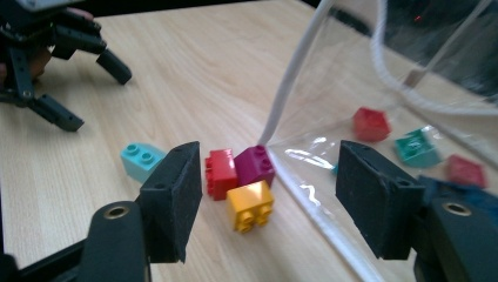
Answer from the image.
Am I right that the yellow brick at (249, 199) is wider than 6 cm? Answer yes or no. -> No
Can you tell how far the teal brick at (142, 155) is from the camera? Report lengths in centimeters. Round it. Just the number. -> 21
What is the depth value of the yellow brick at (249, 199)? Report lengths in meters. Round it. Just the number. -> 0.19
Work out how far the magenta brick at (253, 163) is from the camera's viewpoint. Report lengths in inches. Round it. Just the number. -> 9
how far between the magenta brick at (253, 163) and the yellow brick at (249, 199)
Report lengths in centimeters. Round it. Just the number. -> 4
